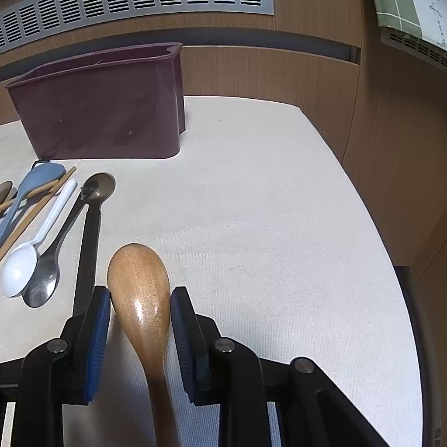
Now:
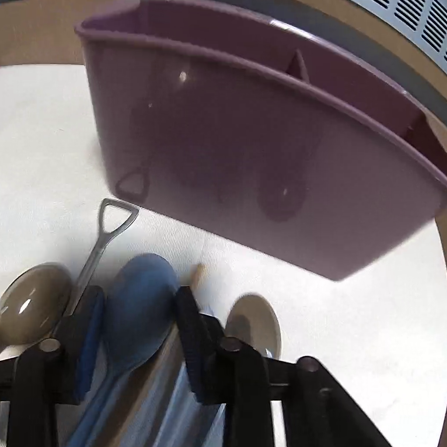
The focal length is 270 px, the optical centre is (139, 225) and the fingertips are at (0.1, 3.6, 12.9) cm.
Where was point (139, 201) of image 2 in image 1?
[51, 157]
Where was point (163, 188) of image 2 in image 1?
[63, 151]
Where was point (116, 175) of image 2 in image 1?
[41, 151]
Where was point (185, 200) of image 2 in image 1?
[72, 153]
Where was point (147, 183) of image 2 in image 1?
[56, 150]
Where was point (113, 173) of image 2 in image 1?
[39, 151]
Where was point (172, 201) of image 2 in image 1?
[66, 154]
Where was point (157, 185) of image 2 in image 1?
[60, 151]
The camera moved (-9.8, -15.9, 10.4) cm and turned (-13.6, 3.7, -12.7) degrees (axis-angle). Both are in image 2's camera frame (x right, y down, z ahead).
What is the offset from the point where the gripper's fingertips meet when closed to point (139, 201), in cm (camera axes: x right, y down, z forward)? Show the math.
Match in image 1: (51, 157)
Lens distortion: small
With the camera's turn undone = (51, 157) rotated by (13.6, -3.7, 12.7) degrees = (48, 58)
Parallax in y = 58 - 201 = -143 px
Pixels from centre = 58 - 225 = -167 px
Depth = (focal length * move down - pixels from centre * move ahead) / parallax = (270 * (-15.9) - (-167) * 10.4) / (-143) = (-4293 - (-1736.8)) / (-143) = -2556.2 / (-143) = 17.9 cm
Right of the camera = (x - centre x) * depth / focal length = (139 - 139) * 17.9 / 270 = 0.0 cm
Down from the camera = (y - centre y) * depth / focal length = (201 - 225) * 17.9 / 270 = -1.6 cm
From the fingertips = (right, down, depth) - fingertips = (0.0, -1.6, 17.9) - (0.1, 3.6, 12.9) = (-0.1, -5.2, 5.0) cm
Would closing now pinch that exact spot? no
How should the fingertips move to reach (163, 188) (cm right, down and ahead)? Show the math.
Match in image 1: (63, 151)
Lens distortion: too large to triangulate
Depth by eye: about 14.9 cm
Right of the camera = (x - centre x) * depth / focal length = (163 - 139) * 14.9 / 270 = 1.3 cm
Down from the camera = (y - centre y) * depth / focal length = (188 - 225) * 14.9 / 270 = -2.0 cm
From the fingertips = (right, down, depth) - fingertips = (1.3, -2.0, 14.9) - (0.1, 3.6, 12.9) = (1.2, -5.6, 2.0) cm
Would closing now pinch that exact spot? no
